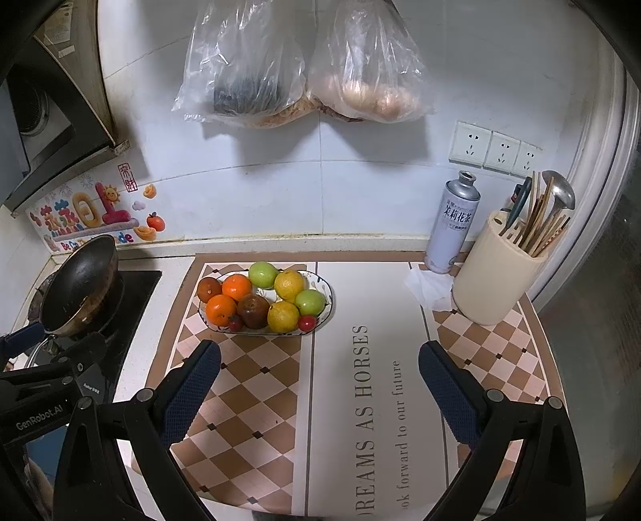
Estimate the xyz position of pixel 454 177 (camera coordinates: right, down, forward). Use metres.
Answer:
(0.294, -0.208, 0.460)

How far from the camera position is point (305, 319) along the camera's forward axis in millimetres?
432

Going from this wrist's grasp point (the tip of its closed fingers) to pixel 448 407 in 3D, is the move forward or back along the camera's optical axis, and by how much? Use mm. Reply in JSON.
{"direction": "back", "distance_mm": 52}

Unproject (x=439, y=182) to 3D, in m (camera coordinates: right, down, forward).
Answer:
(0.260, -0.197, 0.474)

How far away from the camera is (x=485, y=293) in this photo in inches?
15.96

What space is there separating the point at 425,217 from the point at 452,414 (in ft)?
1.793

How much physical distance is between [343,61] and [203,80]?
0.618 ft

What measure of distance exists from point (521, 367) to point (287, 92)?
2.223 ft

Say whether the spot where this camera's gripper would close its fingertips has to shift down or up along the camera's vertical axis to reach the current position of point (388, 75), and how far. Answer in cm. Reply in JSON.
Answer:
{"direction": "up", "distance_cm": 30.1}

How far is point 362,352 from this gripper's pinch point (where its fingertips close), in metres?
0.335

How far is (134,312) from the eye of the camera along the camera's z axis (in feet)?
1.594

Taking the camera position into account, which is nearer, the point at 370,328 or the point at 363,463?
the point at 363,463

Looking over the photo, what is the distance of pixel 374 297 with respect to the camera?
519 mm

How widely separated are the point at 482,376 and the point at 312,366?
334mm

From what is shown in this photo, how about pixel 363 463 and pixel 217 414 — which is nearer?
pixel 363 463

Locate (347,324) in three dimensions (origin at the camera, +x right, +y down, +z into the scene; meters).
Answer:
(0.053, 0.102, 0.477)

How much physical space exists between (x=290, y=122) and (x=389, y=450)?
58.6 cm

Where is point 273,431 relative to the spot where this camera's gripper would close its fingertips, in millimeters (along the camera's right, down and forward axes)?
(-78, 222, 208)

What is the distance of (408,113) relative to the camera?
291mm

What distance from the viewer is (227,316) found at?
0.437 m

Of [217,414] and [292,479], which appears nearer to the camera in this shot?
[292,479]

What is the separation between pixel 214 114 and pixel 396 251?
1.680 ft

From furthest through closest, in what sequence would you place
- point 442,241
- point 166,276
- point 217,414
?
1. point 166,276
2. point 442,241
3. point 217,414

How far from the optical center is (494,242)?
35.7 cm

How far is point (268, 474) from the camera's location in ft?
0.938

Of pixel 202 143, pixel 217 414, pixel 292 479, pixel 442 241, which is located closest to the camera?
pixel 292 479

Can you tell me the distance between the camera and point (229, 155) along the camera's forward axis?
1.433ft
